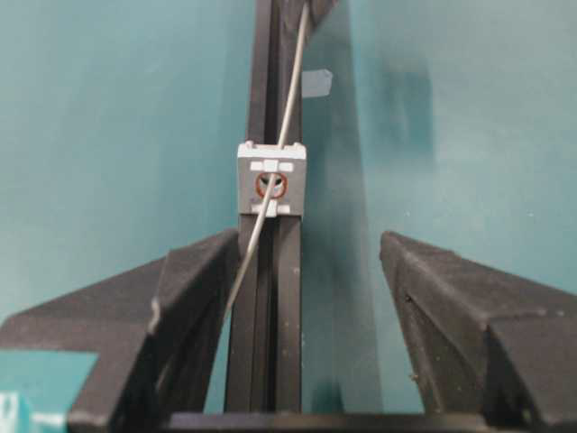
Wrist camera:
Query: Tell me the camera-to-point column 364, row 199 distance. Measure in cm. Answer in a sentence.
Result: From the lens, point column 364, row 199 is about 23.3 centimetres away.
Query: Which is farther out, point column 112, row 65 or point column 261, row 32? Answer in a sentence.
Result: In this photo, of point column 112, row 65 and point column 261, row 32, the more distant one is point column 112, row 65.
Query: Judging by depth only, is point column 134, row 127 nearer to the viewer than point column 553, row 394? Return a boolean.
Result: false
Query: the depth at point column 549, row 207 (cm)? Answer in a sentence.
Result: From the viewpoint of this photo, point column 549, row 207 is 23.5 centimetres away.
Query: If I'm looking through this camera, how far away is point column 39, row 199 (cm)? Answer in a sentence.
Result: Seen from the camera, point column 39, row 199 lies at a depth of 22.5 centimetres.
